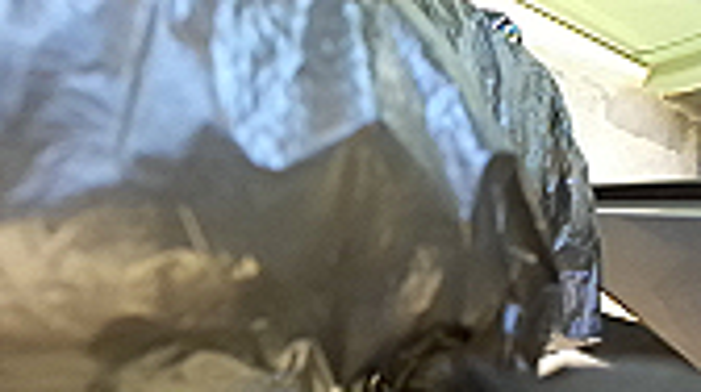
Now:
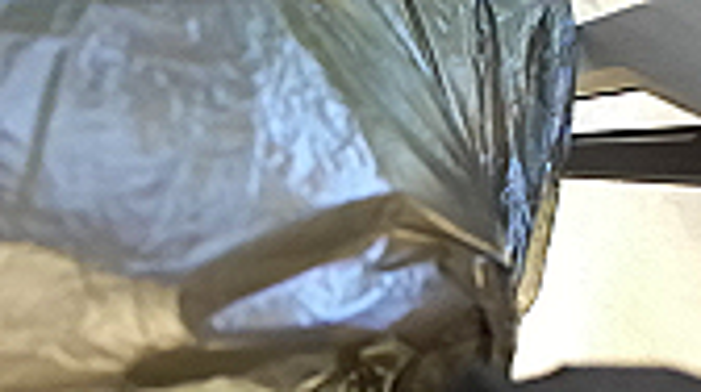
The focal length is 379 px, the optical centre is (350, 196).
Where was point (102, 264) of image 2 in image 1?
out of view
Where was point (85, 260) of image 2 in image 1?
out of view
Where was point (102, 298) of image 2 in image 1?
out of view
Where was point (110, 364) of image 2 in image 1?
out of view
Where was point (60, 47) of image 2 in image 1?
out of view
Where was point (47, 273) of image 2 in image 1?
out of view
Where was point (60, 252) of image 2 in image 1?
out of view
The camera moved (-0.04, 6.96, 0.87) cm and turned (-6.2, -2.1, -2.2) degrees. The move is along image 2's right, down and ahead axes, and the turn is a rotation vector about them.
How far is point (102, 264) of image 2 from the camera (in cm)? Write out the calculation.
Same point in image 1: out of view, so can't triangulate
Estimated depth ≈ 8.5 cm
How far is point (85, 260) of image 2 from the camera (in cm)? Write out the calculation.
Same point in image 1: out of view, so can't triangulate
Estimated depth ≈ 8.4 cm
